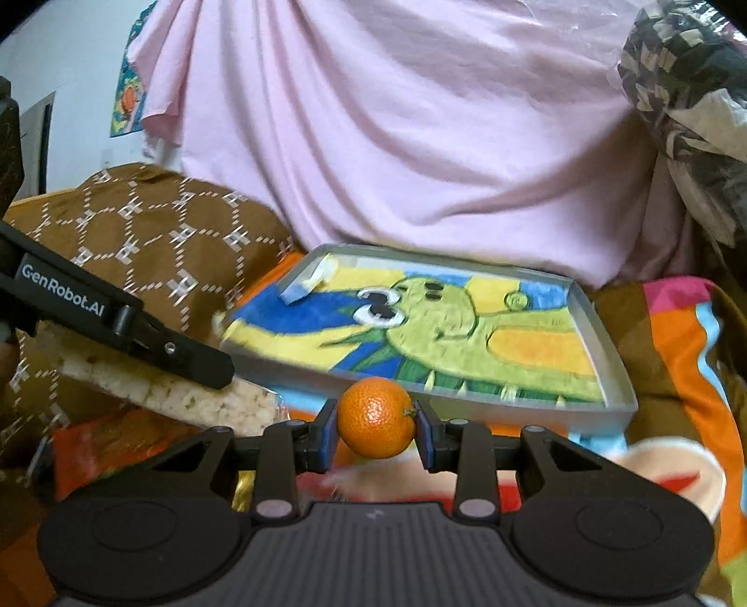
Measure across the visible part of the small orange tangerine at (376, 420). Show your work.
Actual size ~ 3.2 cm
Edges: (375, 377), (377, 459)
Size in pixels = sqrt((377 - 375)**2 + (459 - 377)**2) = 82 px
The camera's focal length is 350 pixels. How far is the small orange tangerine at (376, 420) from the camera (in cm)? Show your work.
Depth = focal length * actual size / size in pixels = 350 * 3.2 / 82 = 13.7 cm
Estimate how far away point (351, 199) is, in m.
0.451
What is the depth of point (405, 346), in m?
0.340
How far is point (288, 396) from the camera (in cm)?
28.4
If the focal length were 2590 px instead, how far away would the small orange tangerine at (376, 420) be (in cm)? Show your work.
Depth = focal length * actual size / size in pixels = 2590 * 3.2 / 82 = 101.1 cm
